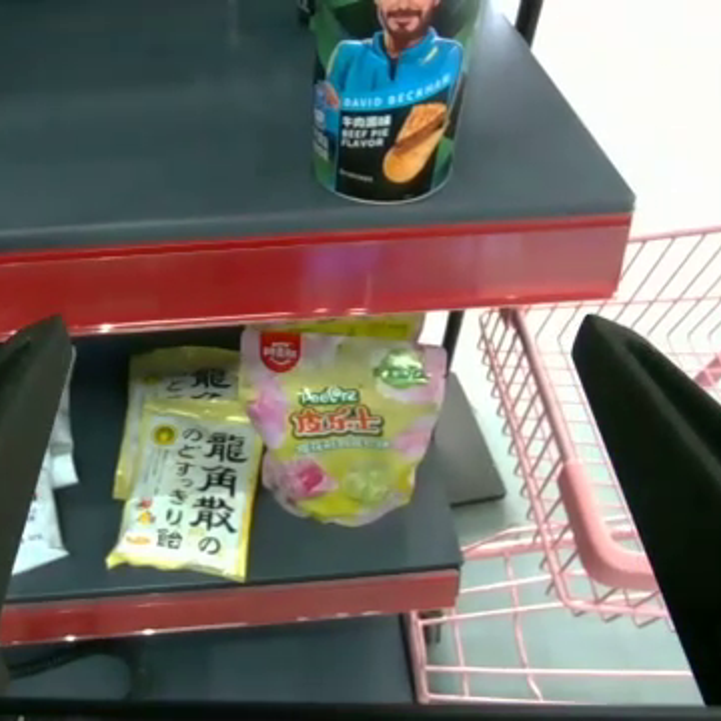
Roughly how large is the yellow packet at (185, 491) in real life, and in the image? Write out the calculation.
Real size ≈ 18.0 cm
Endpoints: (176, 568), (197, 401)
Apparent size = sqrt((197 - 176)^2 + (568 - 401)^2) = 168 px
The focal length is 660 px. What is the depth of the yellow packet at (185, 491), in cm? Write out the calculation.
Distance = focal length * real size / apparent size = 660 * 18.0 / 168 = 70.7 cm
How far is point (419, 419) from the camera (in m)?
0.563
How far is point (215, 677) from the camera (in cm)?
92.5
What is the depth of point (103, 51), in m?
0.418
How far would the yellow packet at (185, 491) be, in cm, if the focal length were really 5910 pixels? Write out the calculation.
Distance = focal length * real size / apparent size = 5910 * 18.0 / 168 = 633.2 cm
